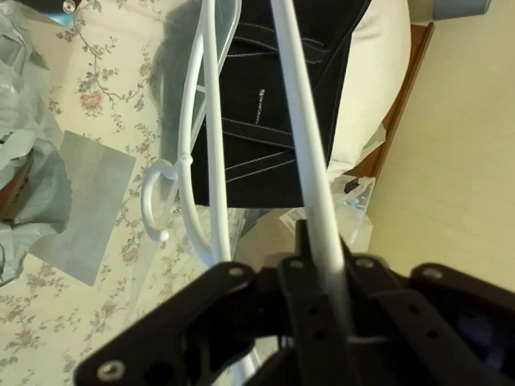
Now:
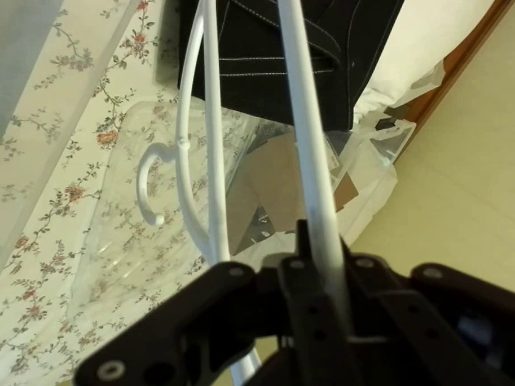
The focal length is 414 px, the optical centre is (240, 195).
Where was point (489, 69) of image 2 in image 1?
[420, 116]
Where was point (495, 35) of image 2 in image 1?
[416, 88]
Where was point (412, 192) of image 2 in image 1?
[388, 233]
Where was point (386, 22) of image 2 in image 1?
[331, 113]
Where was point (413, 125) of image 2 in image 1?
[373, 179]
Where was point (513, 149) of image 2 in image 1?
[461, 176]
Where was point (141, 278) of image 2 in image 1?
hidden
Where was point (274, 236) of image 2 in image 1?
hidden
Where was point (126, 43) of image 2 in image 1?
[137, 177]
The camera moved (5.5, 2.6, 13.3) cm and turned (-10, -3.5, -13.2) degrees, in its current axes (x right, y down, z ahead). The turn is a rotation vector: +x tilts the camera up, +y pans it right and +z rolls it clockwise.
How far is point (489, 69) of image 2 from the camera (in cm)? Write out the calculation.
In image 1: (420, 116)
Lens distortion: small
With the camera's turn undone = (420, 116) rotated by (10, 3.5, 13.2) degrees = (482, 85)
Disparity in y = 85 − 69 = 16 px
Pixels from centre = 85 − 195 = -110 px
Depth = (focal length × move down − pixels from centre × move ahead) / disparity = (414 × 2.6 − (-110) × 13.3) / 16 = (1076.4 − (-1463)) / 16 = 2539.4 / 16 = 158.7 cm
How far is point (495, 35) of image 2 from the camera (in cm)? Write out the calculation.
In image 1: (416, 88)
Lens distortion: small
With the camera's turn undone = (416, 88) rotated by (10, 3.5, 13.2) degrees = (488, 54)
Disparity in y = 54 − 35 = 19 px
Pixels from centre = 54 − 195 = -141 px
Depth = (focal length × move down − pixels from centre × move ahead) / disparity = (414 × 2.6 − (-141) × 13.3) / 19 = (1076.4 − (-1875.3)) / 19 = 2951.7 / 19 = 155.4 cm
